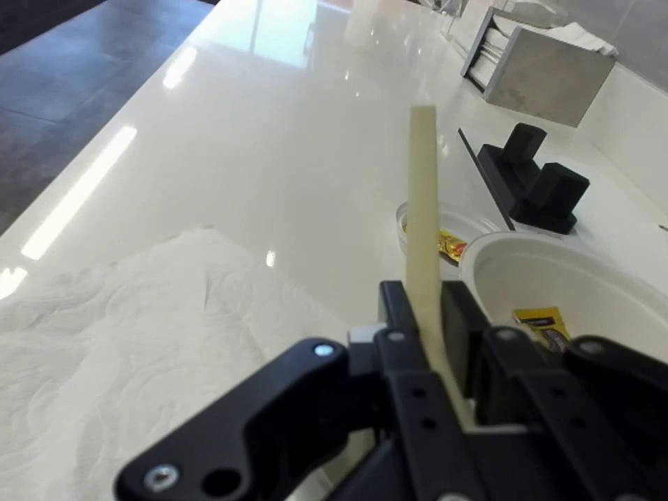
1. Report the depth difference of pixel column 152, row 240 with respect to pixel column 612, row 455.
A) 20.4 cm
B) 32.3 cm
A
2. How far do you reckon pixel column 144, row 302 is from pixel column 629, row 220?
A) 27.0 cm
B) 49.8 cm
B
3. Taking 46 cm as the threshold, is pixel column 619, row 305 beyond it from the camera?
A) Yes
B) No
B
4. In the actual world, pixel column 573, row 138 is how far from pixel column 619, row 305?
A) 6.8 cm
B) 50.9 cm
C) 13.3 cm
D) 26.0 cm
B
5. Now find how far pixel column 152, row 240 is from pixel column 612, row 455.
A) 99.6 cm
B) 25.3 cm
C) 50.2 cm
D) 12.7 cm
B
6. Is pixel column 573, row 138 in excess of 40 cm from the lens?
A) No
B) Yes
B
